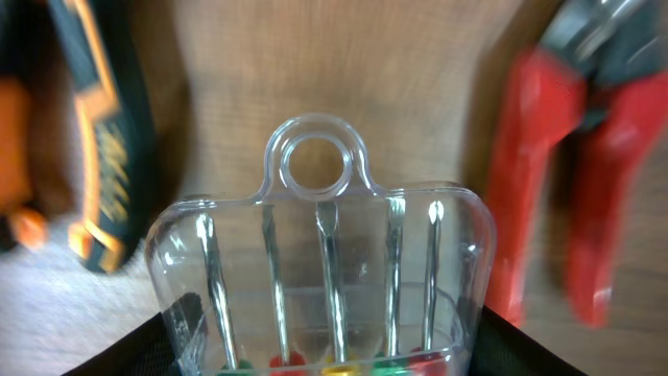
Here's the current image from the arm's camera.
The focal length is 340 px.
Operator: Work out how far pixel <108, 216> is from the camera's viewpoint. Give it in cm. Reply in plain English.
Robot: The distance from the camera to pixel <108, 216> is 9.4 cm.
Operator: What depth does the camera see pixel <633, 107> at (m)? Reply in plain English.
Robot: Pixel <633, 107> lies at roughly 0.100 m from the camera.
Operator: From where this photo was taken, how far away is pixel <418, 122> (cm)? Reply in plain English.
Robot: The z-distance from the camera to pixel <418, 122> is 11.1 cm.
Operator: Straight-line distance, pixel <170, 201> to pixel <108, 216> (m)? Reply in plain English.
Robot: Measured in 3D, the distance from pixel <170, 201> to pixel <108, 216> is 0.022 m.
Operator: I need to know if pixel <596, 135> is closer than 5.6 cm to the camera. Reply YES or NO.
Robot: NO
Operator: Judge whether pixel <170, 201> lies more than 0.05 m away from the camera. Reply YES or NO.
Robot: YES
